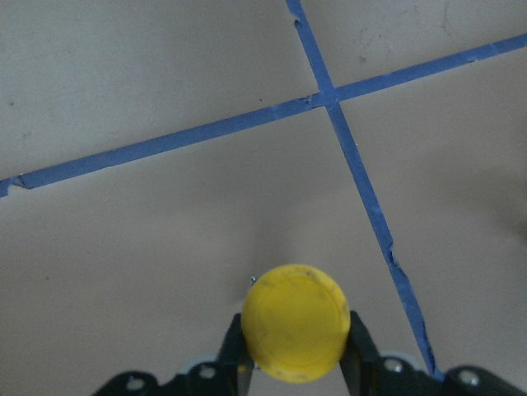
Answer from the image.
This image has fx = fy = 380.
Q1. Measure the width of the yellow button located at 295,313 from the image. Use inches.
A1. About 1.5 inches.

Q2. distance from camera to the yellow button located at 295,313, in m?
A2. About 0.136 metres.

